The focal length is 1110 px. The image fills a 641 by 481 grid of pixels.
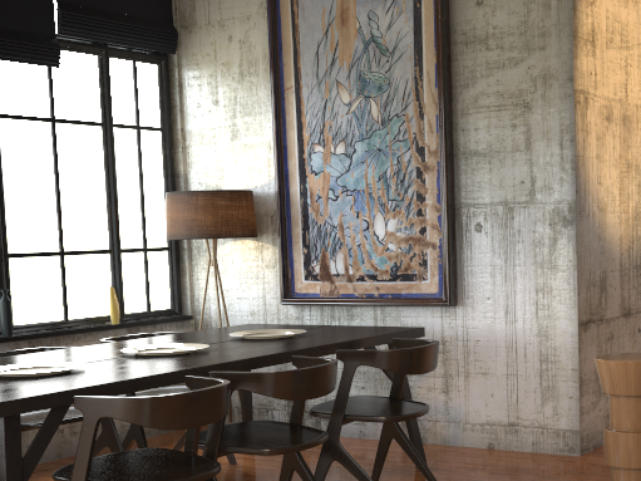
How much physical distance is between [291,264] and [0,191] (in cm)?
233

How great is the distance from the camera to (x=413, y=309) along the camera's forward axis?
8.73 metres

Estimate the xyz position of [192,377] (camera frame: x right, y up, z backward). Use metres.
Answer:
(-0.65, -0.69, -5.67)

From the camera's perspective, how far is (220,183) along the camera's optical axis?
388 inches

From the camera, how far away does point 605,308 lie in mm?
8340

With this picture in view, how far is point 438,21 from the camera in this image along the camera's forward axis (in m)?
8.40

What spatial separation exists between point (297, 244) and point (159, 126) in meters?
1.72

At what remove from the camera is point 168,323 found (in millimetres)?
9838

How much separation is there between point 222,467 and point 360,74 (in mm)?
3227

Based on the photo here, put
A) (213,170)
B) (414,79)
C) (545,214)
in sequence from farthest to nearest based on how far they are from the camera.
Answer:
(213,170) > (414,79) > (545,214)

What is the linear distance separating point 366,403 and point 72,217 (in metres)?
3.31

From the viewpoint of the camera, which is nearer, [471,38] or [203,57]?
[471,38]

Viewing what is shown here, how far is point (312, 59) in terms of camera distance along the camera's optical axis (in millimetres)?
9168

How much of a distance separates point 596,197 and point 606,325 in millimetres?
986

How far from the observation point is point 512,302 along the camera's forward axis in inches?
324

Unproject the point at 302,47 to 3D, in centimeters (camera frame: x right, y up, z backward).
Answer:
(-13, 155, -922)

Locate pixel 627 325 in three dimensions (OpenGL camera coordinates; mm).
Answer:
(2461, -675, -8729)

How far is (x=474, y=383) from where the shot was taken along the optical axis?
27.6 ft

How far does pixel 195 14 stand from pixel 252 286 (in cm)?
240

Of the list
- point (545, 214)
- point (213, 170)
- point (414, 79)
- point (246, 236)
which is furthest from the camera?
point (213, 170)

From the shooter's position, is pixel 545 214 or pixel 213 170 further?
pixel 213 170

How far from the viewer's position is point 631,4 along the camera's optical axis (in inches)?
348

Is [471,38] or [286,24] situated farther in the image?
[286,24]
